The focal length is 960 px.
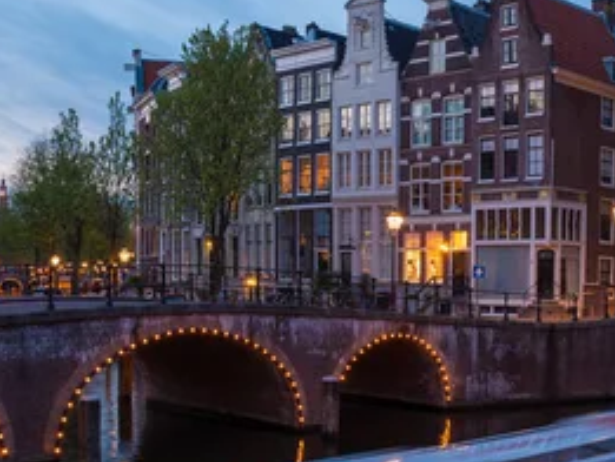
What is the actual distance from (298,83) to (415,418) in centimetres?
2739

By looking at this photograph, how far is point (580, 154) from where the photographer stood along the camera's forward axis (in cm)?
4467

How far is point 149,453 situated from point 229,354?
5.38m

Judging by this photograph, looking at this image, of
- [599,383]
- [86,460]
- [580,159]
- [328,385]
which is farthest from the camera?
[580,159]

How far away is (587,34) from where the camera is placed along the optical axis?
48520 mm

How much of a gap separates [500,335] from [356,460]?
21.0 metres

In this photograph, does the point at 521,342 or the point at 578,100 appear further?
the point at 578,100

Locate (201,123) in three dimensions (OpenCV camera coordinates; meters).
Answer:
(-4.68, -4.75, 43.65)

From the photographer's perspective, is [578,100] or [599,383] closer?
[599,383]

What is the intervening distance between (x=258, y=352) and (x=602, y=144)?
77.6ft

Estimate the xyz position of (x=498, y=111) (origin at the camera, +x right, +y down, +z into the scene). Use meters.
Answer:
(9.10, -5.66, 45.51)

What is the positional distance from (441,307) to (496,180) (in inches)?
321

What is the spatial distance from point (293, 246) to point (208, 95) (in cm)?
1464

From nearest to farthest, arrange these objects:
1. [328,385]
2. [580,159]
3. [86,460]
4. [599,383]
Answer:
[86,460]
[328,385]
[599,383]
[580,159]

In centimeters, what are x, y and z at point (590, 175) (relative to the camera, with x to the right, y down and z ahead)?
(1347, -265, 4507)

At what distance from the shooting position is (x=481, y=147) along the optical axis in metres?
46.0

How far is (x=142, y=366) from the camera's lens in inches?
1446

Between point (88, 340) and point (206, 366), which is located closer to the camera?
point (88, 340)

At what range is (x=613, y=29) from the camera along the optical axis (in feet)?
171

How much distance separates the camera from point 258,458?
26.8 m

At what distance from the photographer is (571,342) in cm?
3526

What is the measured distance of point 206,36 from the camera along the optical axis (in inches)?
1741

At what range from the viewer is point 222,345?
105 feet
